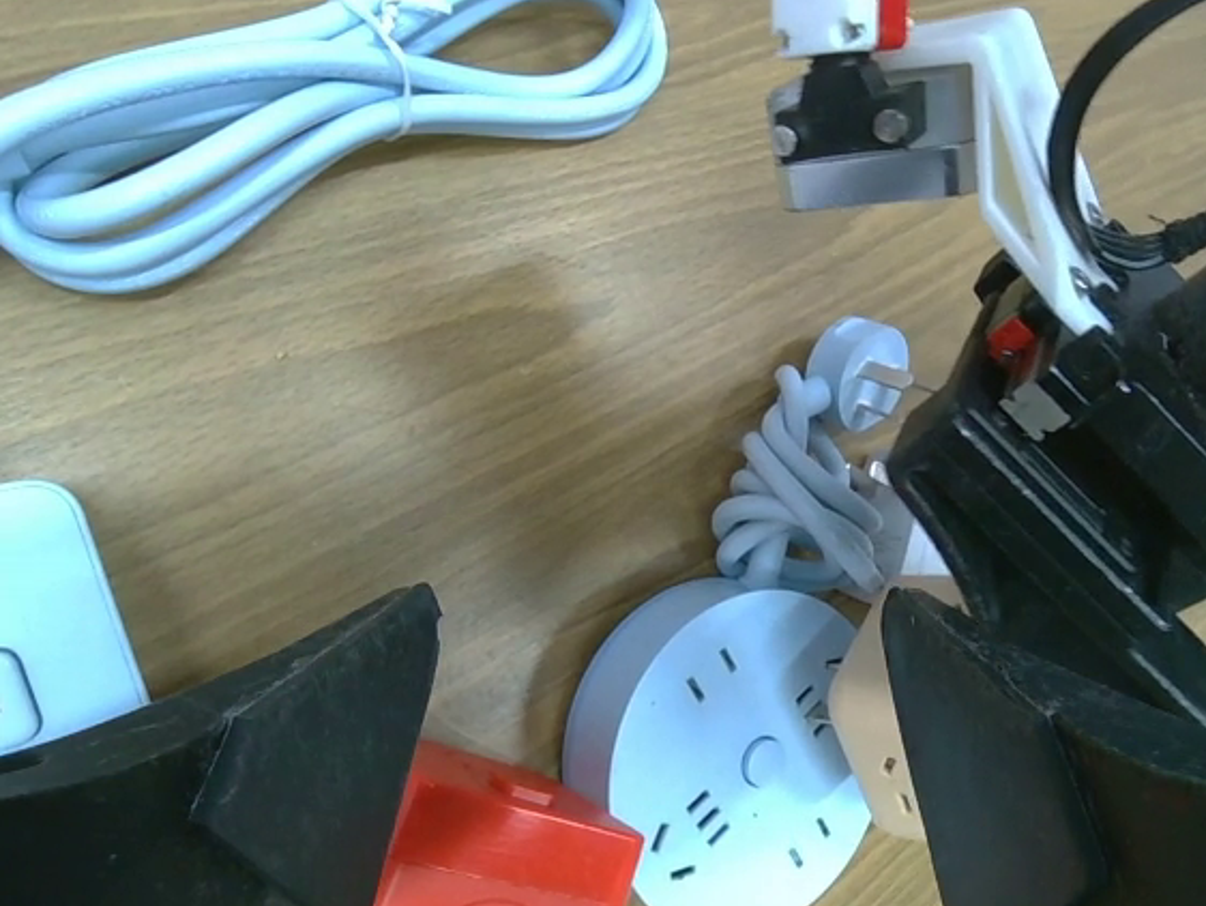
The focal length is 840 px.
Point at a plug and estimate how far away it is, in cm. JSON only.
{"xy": [861, 355], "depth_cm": 26.1}
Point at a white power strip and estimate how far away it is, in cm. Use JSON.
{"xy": [702, 737], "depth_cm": 22.8}
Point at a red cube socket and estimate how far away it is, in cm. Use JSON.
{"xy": [503, 896], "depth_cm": 16.9}
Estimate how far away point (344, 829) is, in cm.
11.2
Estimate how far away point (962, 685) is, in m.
0.109
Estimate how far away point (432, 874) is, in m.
0.161
